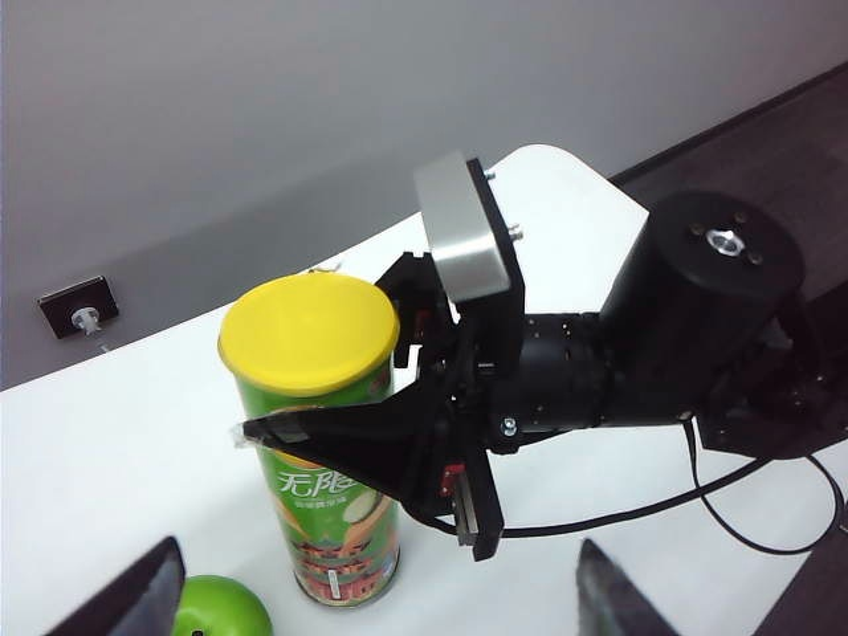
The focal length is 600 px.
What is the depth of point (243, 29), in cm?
71.2
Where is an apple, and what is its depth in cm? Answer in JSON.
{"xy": [216, 606], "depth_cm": 30.9}
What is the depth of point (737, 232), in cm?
22.9
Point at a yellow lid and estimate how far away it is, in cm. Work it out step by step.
Pixel: (305, 334)
Edges: (219, 349), (397, 319)
Apparent size = sqrt((397 - 219)^2 + (349 - 319)^2) = 181 px
Actual size ≈ 7.0 cm
Distance = focal length * actual size / apparent size = 600 * 7.0 / 181 = 23.2 cm
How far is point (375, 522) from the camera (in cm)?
30.9
